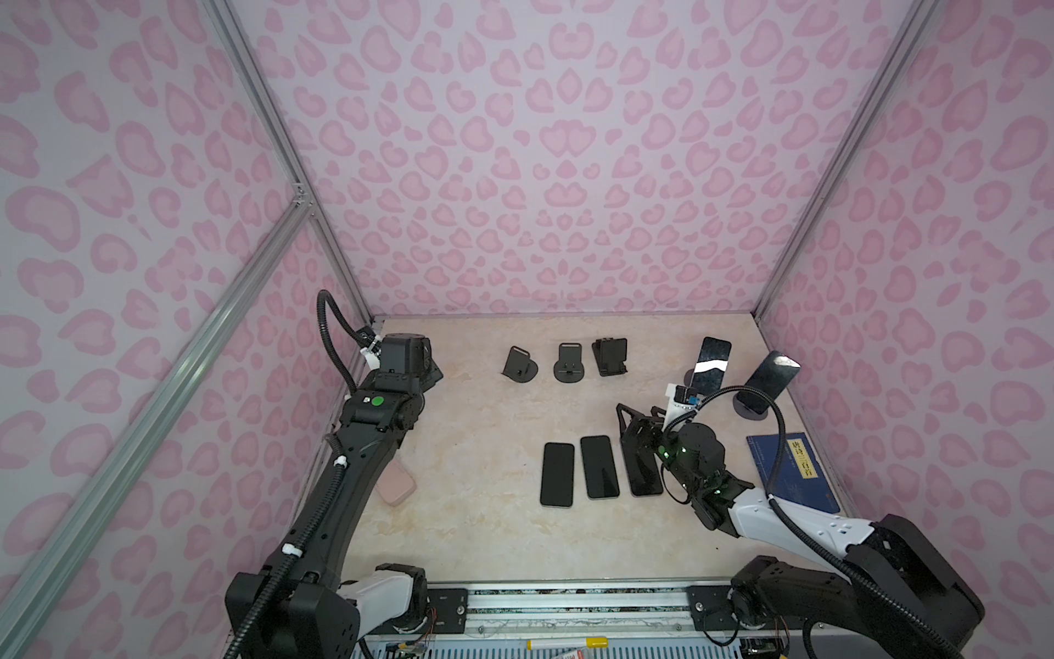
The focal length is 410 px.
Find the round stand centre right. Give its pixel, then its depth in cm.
(568, 368), 105.5 cm
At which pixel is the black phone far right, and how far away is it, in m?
(772, 377), 0.942 m
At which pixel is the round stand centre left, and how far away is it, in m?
(519, 366), 1.049 m
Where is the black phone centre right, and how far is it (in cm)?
(600, 464), 92.9 cm
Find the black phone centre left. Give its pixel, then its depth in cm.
(558, 474), 91.2 cm
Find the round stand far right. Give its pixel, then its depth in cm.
(744, 411), 102.6 cm
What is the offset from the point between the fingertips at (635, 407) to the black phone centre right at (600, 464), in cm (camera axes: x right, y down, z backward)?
-6.2, 13.9, -7.5
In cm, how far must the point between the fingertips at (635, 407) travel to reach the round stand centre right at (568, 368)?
24.8
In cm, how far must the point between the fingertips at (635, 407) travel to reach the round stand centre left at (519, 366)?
32.9
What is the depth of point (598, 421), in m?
1.005
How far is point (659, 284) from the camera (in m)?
1.189
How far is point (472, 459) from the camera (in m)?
0.944
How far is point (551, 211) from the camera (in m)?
1.012
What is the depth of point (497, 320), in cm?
122.1
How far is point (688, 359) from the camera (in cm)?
113.8
